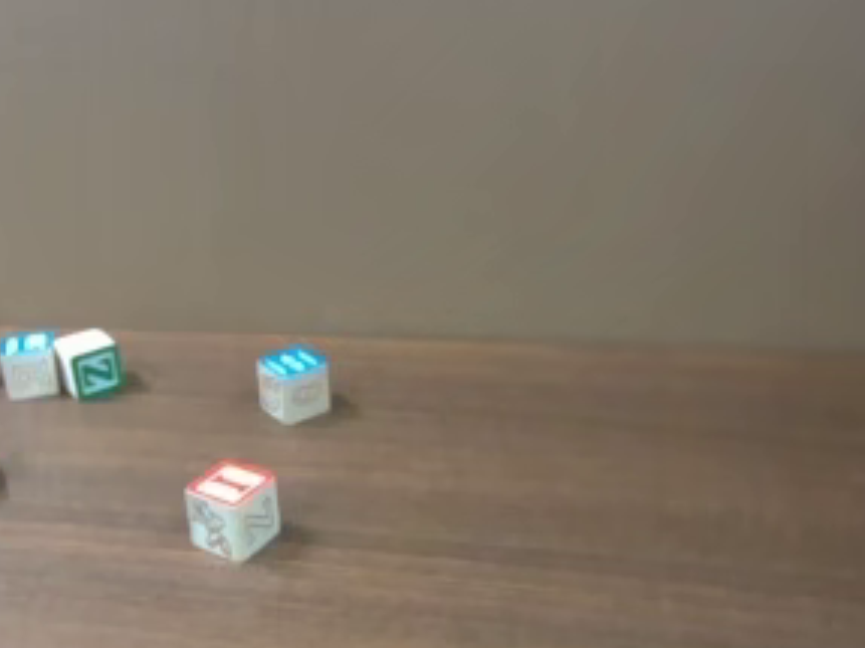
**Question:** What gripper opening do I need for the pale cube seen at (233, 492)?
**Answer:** about 4.0 centimeters

